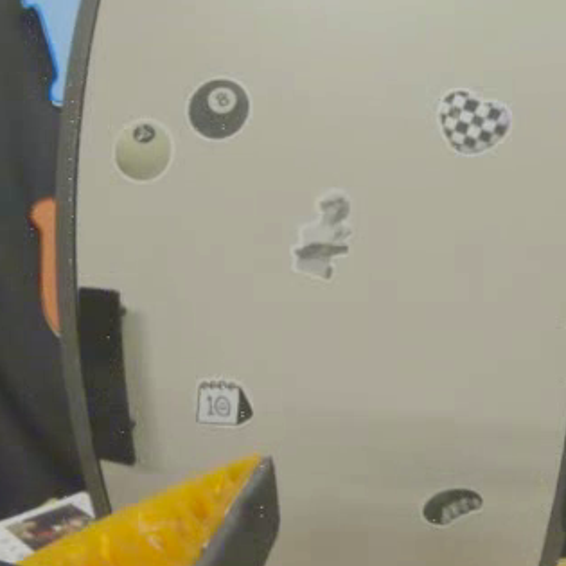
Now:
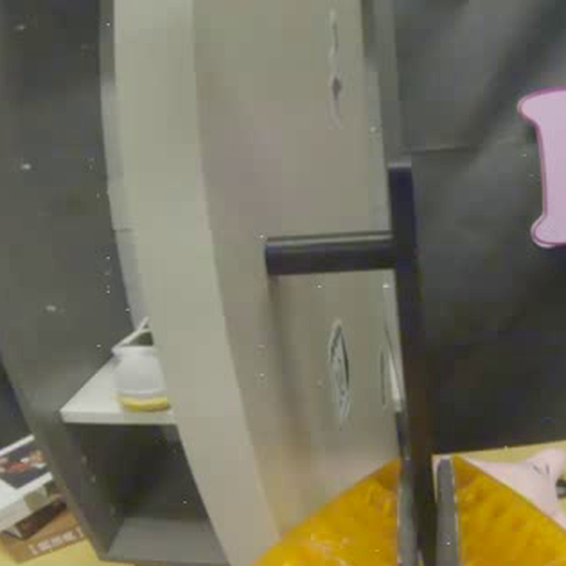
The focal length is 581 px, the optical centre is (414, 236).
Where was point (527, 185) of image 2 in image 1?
out of view
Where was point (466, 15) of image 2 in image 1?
out of view
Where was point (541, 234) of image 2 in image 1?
out of view
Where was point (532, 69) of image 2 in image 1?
out of view
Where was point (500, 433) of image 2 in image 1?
hidden
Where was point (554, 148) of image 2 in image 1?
out of view
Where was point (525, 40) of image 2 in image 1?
out of view
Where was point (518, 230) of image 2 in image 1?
out of view
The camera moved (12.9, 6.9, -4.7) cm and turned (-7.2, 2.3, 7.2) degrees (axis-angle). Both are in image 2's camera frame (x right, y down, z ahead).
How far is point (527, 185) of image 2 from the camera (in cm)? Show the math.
In image 1: out of view, so can't triangulate
Depth by eye ≈ 99.9 cm
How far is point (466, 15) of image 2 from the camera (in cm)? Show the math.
In image 1: out of view, so can't triangulate
Depth by eye ≈ 95.3 cm
